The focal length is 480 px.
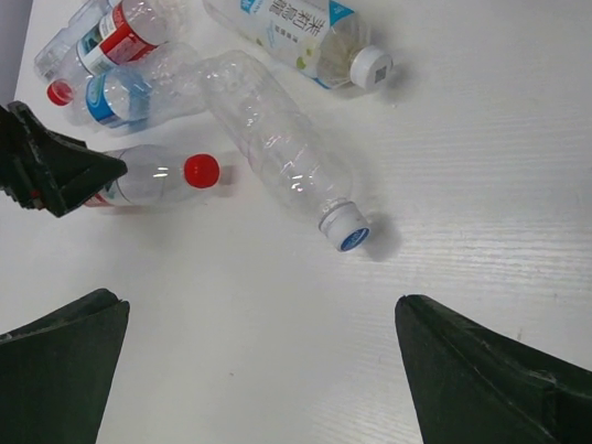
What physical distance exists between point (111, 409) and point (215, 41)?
0.420 meters

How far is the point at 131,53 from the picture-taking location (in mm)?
551

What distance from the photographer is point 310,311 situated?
39.0 centimetres

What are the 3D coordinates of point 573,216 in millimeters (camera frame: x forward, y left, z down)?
(299, -169, -3)

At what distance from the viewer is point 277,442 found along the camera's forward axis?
385 mm

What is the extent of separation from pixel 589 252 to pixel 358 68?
7.67 inches

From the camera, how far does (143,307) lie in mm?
506

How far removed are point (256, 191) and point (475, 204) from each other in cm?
19.7

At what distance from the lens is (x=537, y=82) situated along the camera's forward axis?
1.069 feet

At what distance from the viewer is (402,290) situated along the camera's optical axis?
35.0cm

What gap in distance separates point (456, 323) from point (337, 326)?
0.271 meters

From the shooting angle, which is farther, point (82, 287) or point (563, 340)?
point (82, 287)

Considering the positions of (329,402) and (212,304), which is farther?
(212,304)

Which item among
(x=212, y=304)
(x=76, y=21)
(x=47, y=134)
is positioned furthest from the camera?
(x=76, y=21)

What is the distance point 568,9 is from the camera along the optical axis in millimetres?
324

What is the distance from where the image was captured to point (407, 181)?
364mm

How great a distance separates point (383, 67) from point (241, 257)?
0.204 metres

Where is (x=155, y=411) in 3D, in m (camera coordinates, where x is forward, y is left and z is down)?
(0.468, 0.143, 0.193)

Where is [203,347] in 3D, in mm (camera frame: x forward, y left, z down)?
(448, 89, 121)

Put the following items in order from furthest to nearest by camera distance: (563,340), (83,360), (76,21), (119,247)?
(76,21)
(119,247)
(563,340)
(83,360)

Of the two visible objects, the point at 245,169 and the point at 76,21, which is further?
the point at 76,21

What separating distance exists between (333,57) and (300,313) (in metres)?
0.204

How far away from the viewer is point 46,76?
0.643 metres
